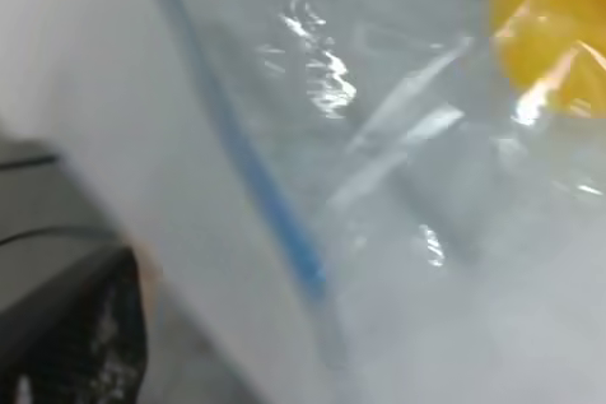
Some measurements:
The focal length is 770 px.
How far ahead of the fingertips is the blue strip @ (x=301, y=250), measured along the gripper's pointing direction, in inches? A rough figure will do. approximately 8 in
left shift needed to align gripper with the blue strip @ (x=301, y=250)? yes
